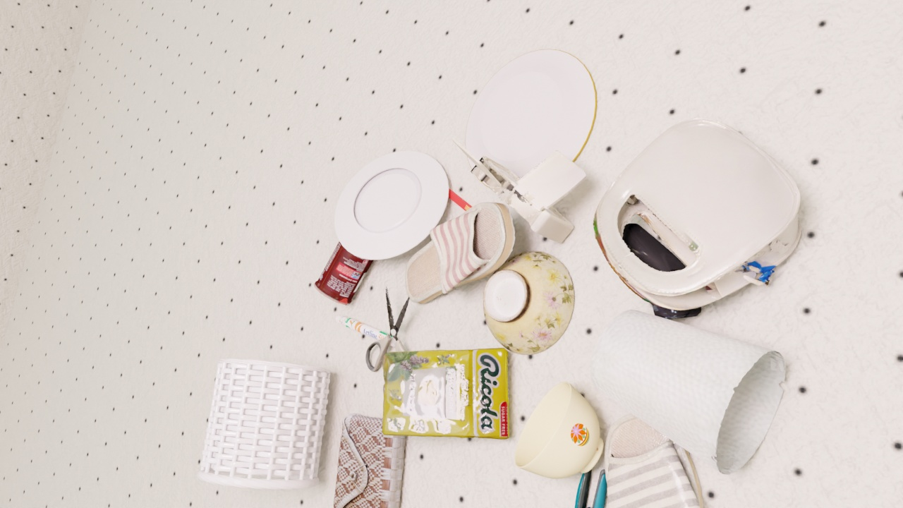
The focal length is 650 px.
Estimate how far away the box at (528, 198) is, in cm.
84.5
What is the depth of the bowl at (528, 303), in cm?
88.3
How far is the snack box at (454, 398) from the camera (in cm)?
89.6
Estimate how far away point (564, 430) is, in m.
0.74
